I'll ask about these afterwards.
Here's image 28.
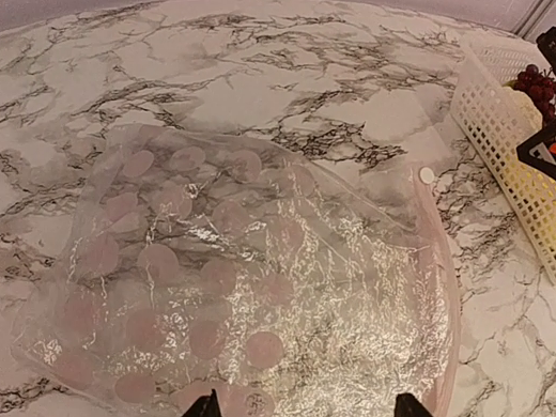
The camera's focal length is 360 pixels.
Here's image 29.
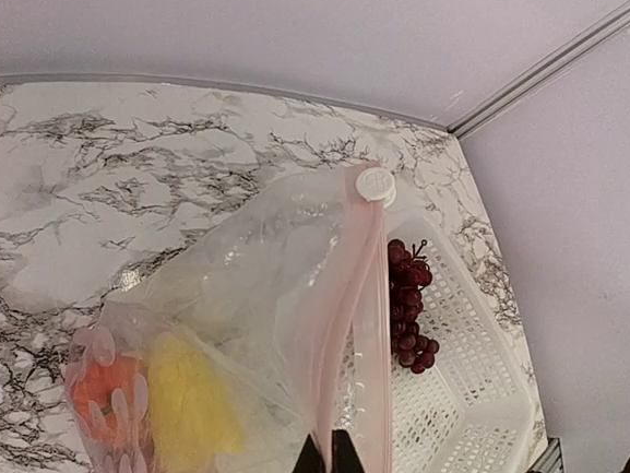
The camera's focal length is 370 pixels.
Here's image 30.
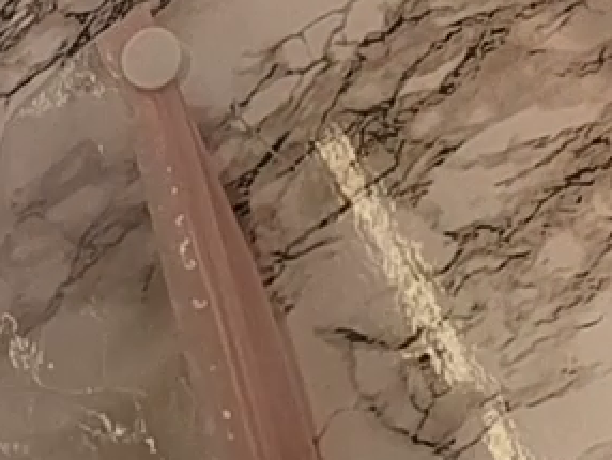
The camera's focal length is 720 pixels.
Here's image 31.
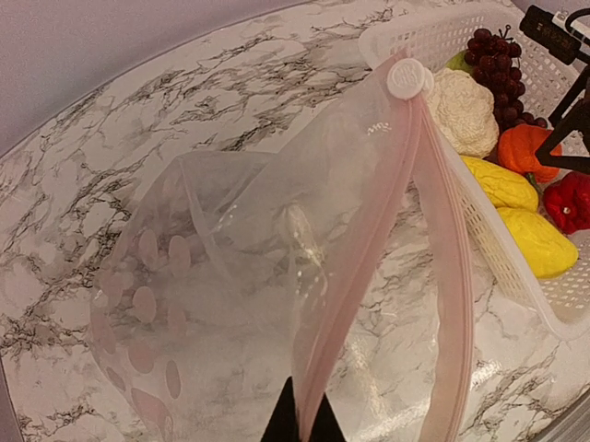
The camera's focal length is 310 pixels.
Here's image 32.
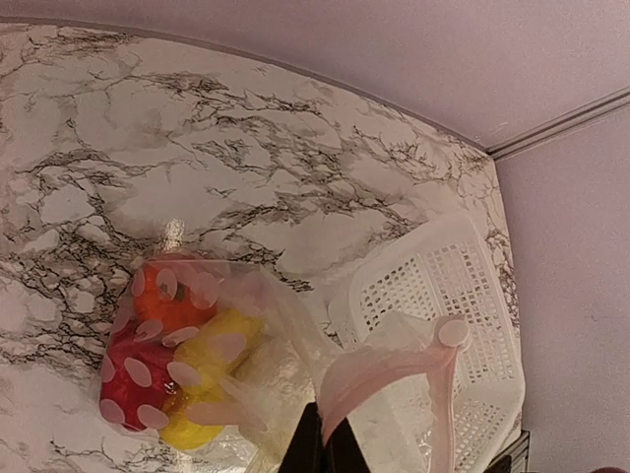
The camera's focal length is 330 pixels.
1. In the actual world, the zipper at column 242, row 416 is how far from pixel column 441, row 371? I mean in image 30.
approximately 2 inches
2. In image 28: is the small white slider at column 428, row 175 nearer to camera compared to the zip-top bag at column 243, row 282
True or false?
false
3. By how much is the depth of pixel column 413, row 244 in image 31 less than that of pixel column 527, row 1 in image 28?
12 inches
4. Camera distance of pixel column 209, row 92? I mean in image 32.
approximately 15 inches
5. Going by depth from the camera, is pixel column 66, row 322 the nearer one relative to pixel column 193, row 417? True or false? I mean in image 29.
false
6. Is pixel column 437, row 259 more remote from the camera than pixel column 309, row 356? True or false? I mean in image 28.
true
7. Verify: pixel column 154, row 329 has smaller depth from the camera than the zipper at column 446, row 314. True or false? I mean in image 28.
true
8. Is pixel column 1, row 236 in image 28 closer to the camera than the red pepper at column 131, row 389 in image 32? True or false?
false
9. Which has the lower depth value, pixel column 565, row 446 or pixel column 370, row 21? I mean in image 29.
pixel column 370, row 21
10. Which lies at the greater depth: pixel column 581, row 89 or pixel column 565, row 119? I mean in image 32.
pixel column 565, row 119
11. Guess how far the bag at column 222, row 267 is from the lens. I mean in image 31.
approximately 12 inches
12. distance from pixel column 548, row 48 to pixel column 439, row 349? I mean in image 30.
approximately 4 inches
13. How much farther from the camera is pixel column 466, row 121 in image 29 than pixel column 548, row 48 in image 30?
22 inches
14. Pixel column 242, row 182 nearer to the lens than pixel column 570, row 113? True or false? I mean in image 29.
true
